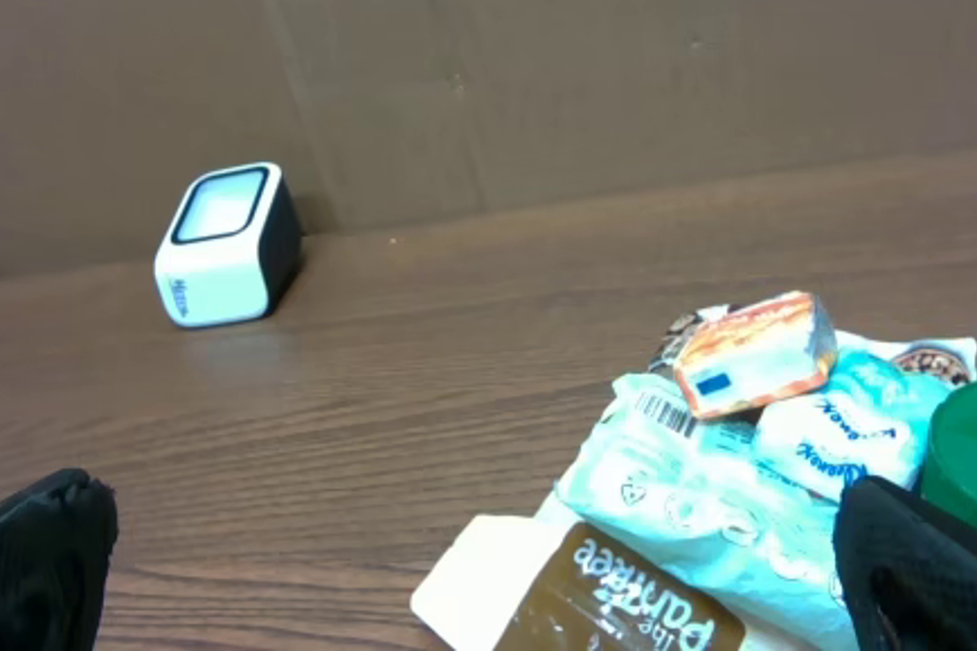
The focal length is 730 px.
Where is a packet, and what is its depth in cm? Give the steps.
Pixel: (757, 354)
Edge pixels: (677, 380), (832, 331)
Span in the image = sqrt((832 - 677)^2 + (380 - 331)^2) = 163 px
Physical span ≈ 5.7 cm
Depth = focal length * physical span / span in the image = 730 * 5.7 / 163 = 25.5 cm
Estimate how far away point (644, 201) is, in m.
0.600
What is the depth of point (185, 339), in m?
0.567
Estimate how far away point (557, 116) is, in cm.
60.8
